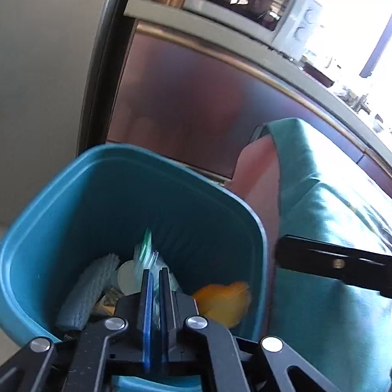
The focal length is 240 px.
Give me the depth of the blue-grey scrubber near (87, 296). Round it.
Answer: About 24 centimetres from the camera.
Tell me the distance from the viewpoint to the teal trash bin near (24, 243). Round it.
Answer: Maybe 13 centimetres.
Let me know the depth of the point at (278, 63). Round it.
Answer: I'd say 46 centimetres.
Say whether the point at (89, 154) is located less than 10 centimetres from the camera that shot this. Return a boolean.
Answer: False
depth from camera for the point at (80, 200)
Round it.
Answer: It's about 21 centimetres away.
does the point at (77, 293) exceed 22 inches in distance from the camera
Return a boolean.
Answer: False
